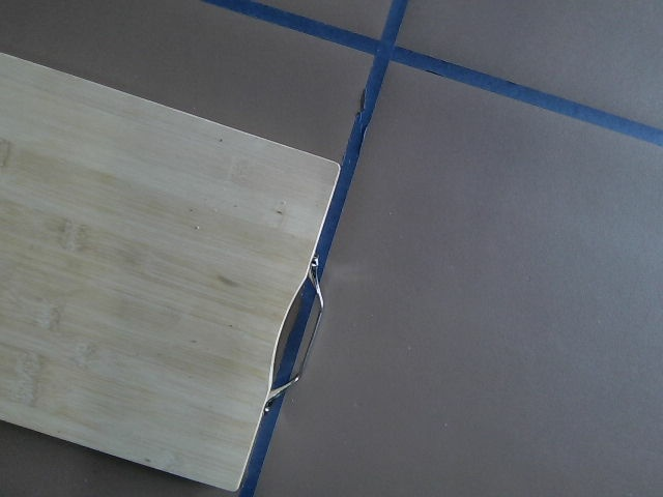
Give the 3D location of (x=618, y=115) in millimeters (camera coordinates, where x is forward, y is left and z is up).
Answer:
(333, -199, 92)

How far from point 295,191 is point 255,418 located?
0.530 feet

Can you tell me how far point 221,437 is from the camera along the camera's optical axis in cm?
33.6

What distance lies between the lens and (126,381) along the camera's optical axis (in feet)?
1.092

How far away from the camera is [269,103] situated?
13.07 inches

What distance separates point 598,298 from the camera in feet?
1.121

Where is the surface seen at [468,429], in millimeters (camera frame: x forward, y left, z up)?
(348, -99, -132)

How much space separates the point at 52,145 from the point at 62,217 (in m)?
0.050

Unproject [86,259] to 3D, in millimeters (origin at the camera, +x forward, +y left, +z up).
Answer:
(328, 169, -9)

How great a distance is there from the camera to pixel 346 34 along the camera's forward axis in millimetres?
330

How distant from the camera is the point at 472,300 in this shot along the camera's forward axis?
342mm

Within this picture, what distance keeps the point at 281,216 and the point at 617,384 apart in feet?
0.888

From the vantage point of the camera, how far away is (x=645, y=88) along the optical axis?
1.088 feet

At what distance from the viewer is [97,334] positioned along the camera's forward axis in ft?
1.086

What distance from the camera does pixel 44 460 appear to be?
0.345m

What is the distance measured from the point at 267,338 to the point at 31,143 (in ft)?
0.683

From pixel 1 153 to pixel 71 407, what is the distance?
181 millimetres

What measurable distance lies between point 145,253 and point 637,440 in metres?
0.377
